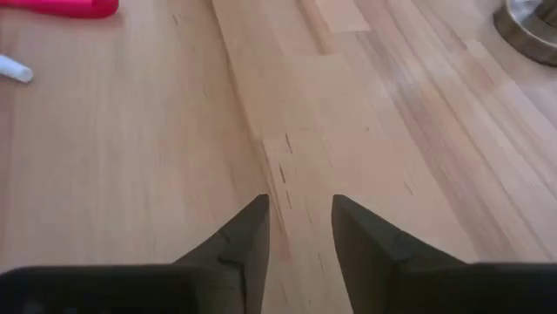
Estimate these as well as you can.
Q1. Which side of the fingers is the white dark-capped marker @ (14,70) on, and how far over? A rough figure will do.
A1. 0.16 m left

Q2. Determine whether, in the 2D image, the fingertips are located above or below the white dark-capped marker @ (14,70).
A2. below

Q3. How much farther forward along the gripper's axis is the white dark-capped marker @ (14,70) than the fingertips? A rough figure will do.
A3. 0.07 m

